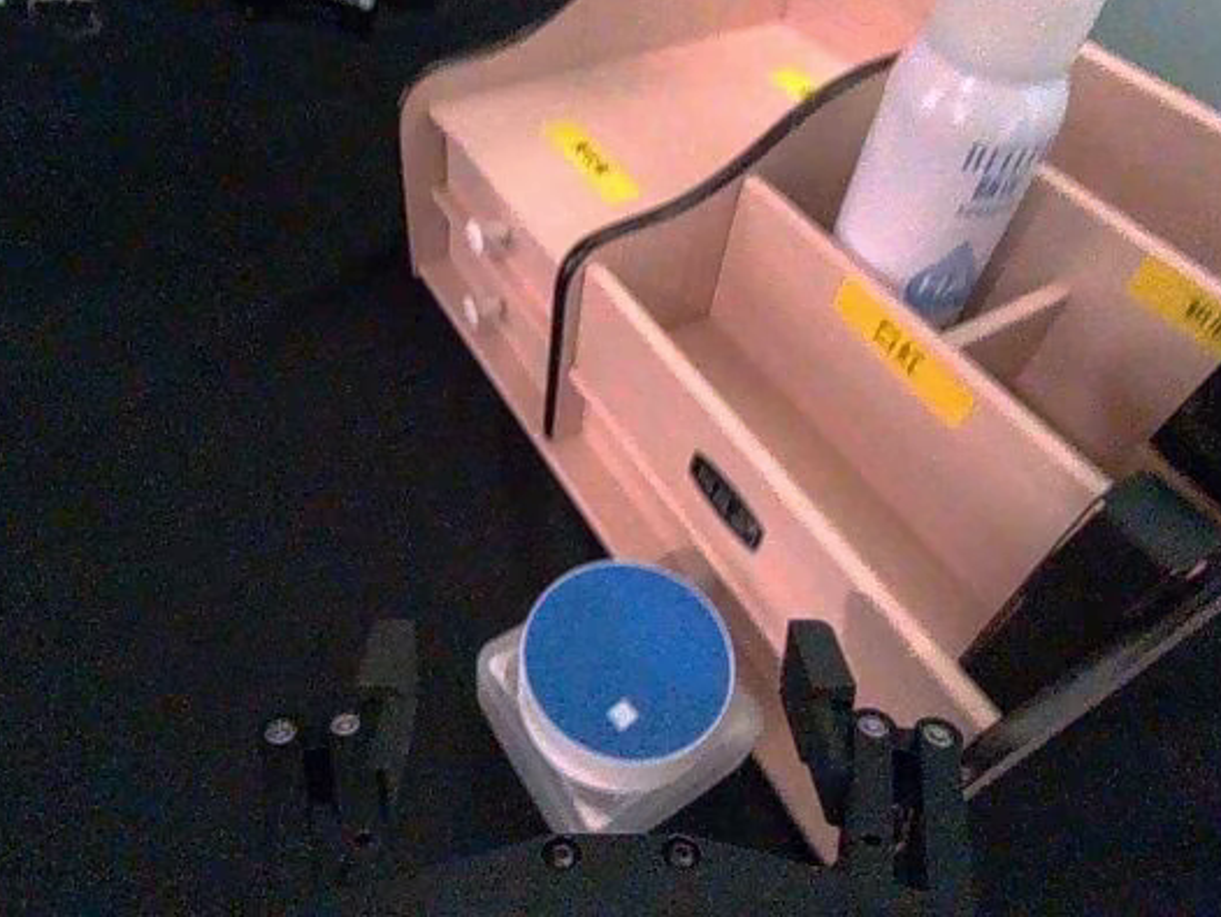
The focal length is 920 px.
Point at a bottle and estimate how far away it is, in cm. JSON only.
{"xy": [971, 112], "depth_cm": 21.8}
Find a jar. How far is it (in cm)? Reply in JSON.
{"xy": [623, 681], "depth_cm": 22.0}
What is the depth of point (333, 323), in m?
0.368
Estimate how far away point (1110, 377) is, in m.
0.259
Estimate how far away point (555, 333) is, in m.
0.293
